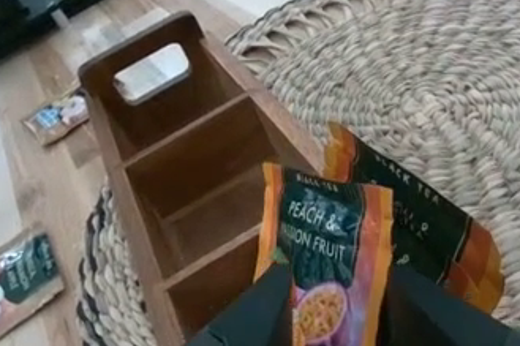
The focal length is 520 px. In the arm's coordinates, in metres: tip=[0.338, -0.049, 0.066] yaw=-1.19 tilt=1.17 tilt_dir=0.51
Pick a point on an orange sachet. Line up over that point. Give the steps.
Orange sachet: at (321, 286)
Spot straight below the gripper: (350, 308)
Error right in the picture: about -0.006 m
Error up in the picture: about 0.008 m
Picture right, in the arm's axes = (cos(yaw), sin(yaw)) = (cos(-1.19), sin(-1.19)) = (0.372, -0.928)
Picture up, in the arm's axes = (-sin(yaw), cos(yaw)) = (0.928, 0.372)
Move = error right * picture right + error up * picture up = -0.006 * (0.372, -0.928) + 0.008 * (0.928, 0.372) = (0.005, 0.009) m
Goal = tip + move = (0.338, -0.049) + (0.005, 0.009) = (0.343, -0.040) m
Distance to move = sqrt(0.005^2 + 0.009^2) = 0.010 m
Lined up already (within 0.02 m)? 0.010 < 0.02, so yes
